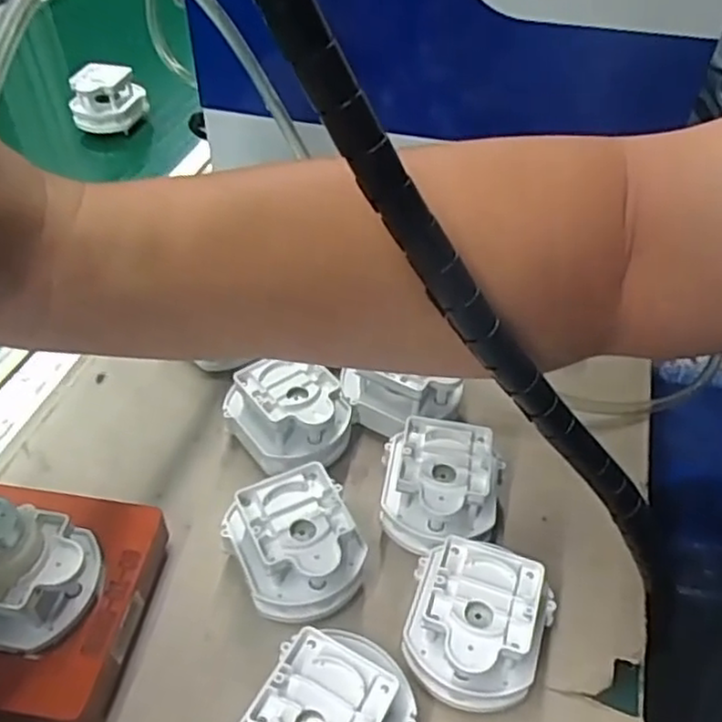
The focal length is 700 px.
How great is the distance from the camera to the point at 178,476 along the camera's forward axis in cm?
39.1

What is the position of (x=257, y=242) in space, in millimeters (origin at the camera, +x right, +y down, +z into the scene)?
(-31, -35, 207)

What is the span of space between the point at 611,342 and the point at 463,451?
0.094 metres

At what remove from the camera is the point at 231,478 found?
1.277ft

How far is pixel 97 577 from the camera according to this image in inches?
12.47

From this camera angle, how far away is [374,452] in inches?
16.00

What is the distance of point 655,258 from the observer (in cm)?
25.7

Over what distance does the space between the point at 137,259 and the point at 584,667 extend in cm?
26.7

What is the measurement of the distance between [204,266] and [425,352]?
9.4cm

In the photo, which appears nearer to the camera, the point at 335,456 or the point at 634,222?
the point at 634,222

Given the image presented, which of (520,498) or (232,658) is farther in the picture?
(520,498)

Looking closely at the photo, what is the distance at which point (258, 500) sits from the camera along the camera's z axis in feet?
1.066

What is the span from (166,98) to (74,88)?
8.4cm

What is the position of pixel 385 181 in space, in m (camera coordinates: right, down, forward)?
(0.007, -0.053, 0.206)

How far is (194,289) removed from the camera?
0.664ft

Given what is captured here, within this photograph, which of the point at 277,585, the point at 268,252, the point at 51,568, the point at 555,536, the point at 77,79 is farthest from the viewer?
the point at 77,79

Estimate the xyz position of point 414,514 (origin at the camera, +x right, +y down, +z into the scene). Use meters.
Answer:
(0.026, 0.076, 0.345)

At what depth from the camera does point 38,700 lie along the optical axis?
280mm

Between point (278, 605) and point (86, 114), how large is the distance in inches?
20.10

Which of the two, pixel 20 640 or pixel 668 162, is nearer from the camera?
pixel 668 162

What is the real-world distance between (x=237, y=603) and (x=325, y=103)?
0.243m

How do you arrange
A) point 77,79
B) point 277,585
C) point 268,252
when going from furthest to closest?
point 77,79 → point 277,585 → point 268,252

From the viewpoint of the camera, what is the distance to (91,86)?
63.4 centimetres
